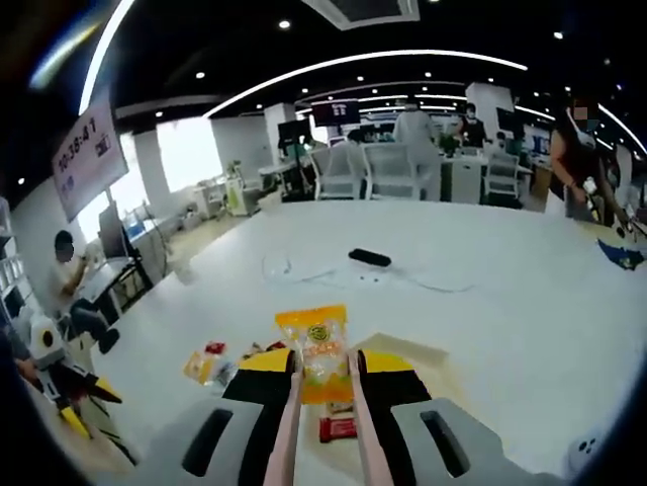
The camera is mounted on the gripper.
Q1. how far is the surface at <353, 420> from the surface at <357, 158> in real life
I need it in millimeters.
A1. That's roughly 1980 mm.

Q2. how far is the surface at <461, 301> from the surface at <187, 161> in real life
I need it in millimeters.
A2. That's roughly 5625 mm.

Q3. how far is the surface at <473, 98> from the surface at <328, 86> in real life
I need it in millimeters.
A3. That's roughly 3815 mm.

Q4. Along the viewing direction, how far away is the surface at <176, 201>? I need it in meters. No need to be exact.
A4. I'd estimate 3.93 m.

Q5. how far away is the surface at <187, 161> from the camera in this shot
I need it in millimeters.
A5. Looks like 4038 mm.

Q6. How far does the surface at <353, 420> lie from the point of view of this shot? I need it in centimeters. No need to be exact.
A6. It's about 20 cm away.

